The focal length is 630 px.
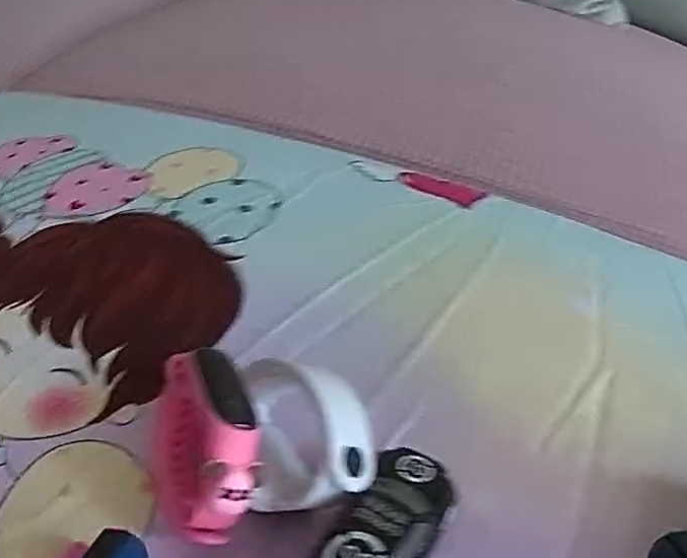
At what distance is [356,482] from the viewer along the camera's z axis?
18.3 cm

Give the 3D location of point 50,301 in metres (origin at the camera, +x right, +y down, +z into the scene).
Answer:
(-0.141, 0.007, 0.275)

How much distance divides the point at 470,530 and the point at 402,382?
68 mm

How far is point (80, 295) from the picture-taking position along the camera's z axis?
0.279 metres

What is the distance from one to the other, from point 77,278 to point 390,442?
17.2 cm

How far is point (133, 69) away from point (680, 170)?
0.463 meters

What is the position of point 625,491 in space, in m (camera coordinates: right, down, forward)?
(0.105, 0.078, 0.206)

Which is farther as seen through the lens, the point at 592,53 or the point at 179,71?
the point at 592,53

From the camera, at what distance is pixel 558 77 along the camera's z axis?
51.2 cm

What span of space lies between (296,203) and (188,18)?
0.395 metres

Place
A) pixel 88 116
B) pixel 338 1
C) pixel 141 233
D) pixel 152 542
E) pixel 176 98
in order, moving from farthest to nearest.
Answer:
pixel 338 1, pixel 176 98, pixel 88 116, pixel 141 233, pixel 152 542

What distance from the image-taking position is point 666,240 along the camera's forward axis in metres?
0.355

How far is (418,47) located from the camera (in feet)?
1.765

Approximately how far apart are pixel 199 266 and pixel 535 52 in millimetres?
413

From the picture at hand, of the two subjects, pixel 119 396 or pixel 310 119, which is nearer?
pixel 119 396

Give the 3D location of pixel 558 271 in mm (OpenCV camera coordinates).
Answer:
(109, -5, 304)

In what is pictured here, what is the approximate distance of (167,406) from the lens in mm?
218

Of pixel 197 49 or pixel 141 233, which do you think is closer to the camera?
pixel 141 233

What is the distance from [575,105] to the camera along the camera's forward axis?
18.62 inches

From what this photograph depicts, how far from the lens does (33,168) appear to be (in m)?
0.366

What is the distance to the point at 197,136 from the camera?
40.2 centimetres

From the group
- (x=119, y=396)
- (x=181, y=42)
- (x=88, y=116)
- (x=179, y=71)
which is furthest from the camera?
(x=181, y=42)

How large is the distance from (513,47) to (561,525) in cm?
47.9
